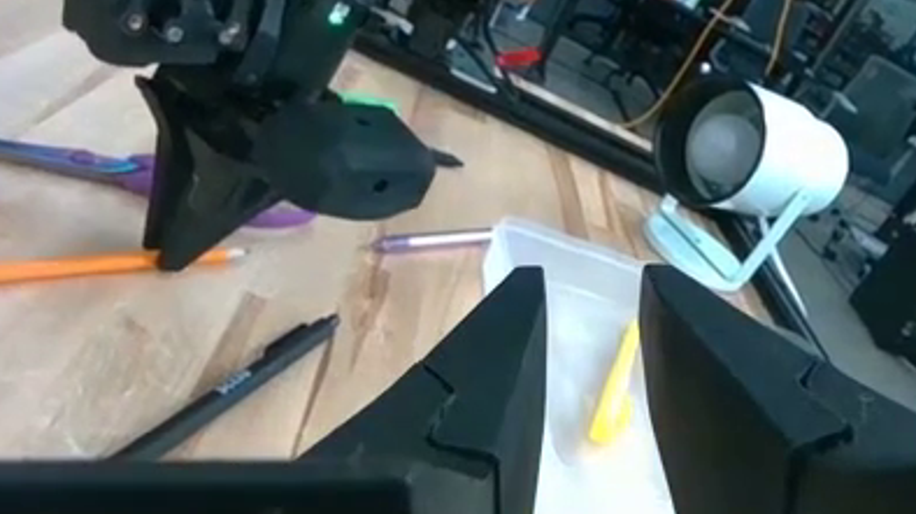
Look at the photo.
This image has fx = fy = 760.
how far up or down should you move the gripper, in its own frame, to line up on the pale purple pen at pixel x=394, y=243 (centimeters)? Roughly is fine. 14 down
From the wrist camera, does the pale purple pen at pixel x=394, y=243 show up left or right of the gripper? left
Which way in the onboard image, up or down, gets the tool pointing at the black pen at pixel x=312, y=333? down
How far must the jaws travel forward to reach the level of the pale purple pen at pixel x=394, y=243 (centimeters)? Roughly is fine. 32
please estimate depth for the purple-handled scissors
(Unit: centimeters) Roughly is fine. 38
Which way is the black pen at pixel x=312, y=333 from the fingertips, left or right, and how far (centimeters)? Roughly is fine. 11 to the left
